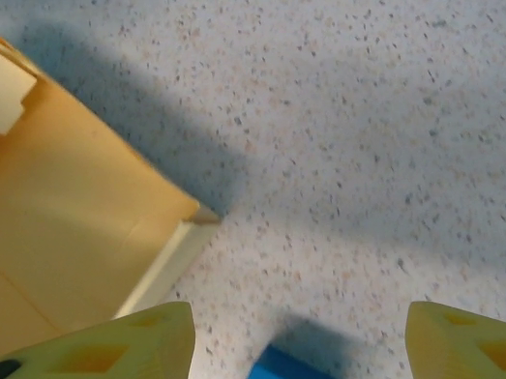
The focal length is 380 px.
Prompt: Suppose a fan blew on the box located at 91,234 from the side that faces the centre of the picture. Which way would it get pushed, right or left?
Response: left

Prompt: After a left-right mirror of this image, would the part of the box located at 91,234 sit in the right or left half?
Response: right

